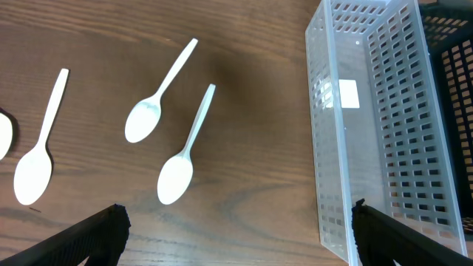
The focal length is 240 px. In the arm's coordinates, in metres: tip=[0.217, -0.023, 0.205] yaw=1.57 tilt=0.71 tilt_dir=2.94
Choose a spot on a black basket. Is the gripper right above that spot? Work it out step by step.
Black basket: at (447, 21)
Spot straight below the gripper: (209, 199)
Error right in the image ≈ 0.335 m
Error up in the image ≈ 0.252 m
Image right, in the arm's axes = (cos(yaw), sin(yaw)) = (cos(1.57), sin(1.57)) = (0.001, 1.000)
Image up, in the arm's axes = (-sin(yaw), cos(yaw)) = (-1.000, 0.001)
Move = error right × image right + error up × image up = 0.335 × (0.001, 1.000) + 0.252 × (-1.000, 0.001) = (-0.252, 0.335) m
New position = tip + move = (0.217, -0.023) + (-0.252, 0.335) = (-0.035, 0.312) m
Distance to move = √((-0.252)² + 0.335²) = 0.419 m
Lined up (within 0.02 m)? 0.419 ≥ 0.02, so no
